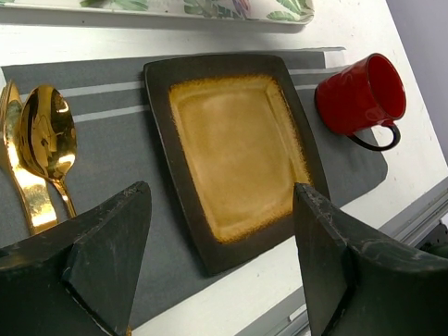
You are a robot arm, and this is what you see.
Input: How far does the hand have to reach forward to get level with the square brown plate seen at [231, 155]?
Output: 14.8 centimetres or so.
